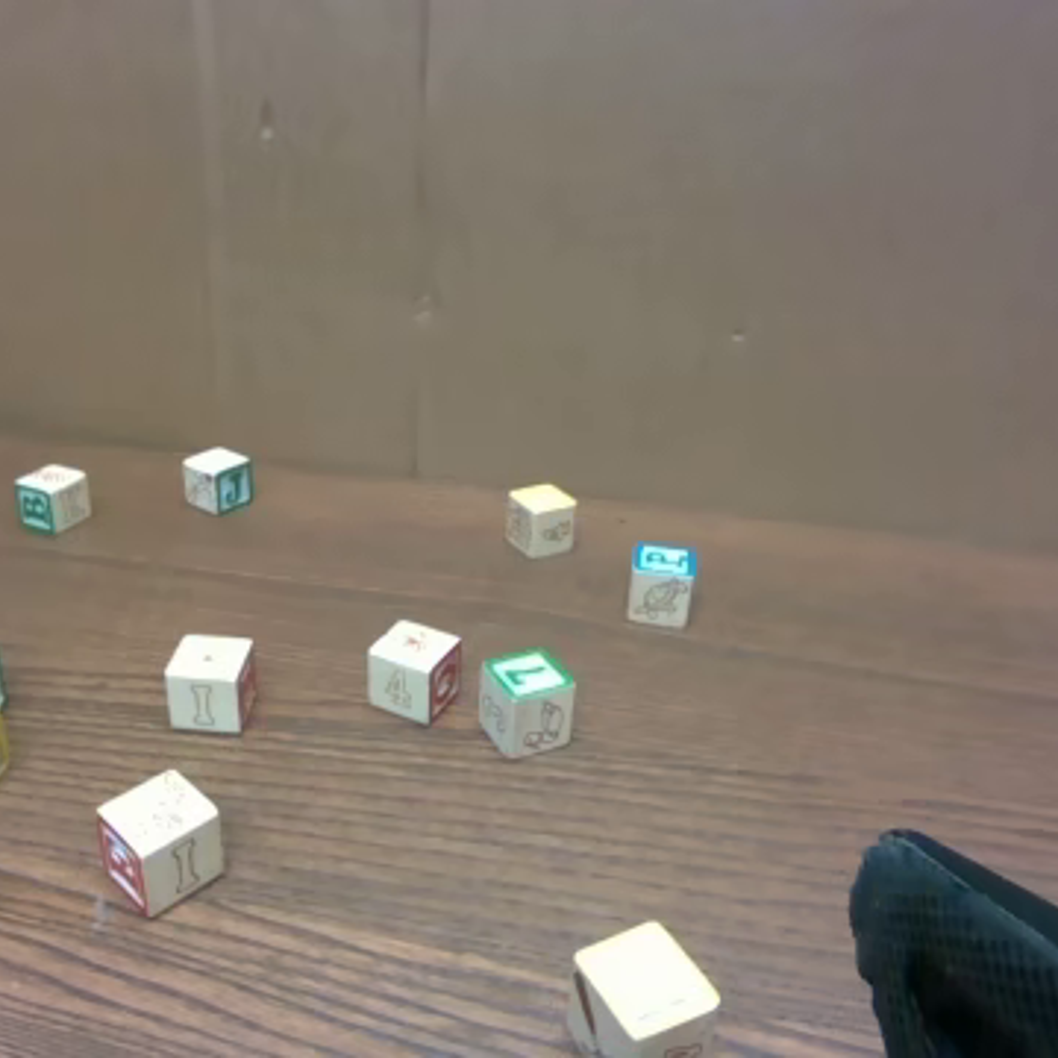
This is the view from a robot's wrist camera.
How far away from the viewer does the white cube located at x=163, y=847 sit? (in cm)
30.7 cm

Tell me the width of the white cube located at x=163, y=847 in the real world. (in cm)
4.0 cm

